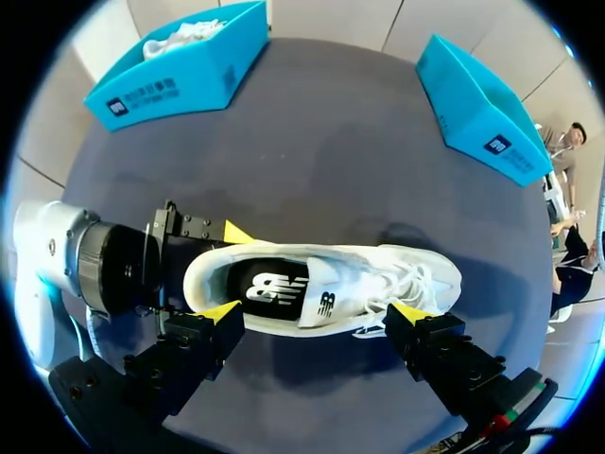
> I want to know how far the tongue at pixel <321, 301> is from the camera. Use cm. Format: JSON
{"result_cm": 12.5}
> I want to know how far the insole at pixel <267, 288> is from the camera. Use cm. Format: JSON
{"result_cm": 18.3}
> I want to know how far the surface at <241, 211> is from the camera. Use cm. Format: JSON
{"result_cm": 23.6}
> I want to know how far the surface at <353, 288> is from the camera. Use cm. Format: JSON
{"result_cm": 13.7}
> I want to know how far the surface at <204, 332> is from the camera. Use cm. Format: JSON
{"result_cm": 6.2}
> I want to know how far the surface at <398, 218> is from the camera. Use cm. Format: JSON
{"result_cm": 25.7}
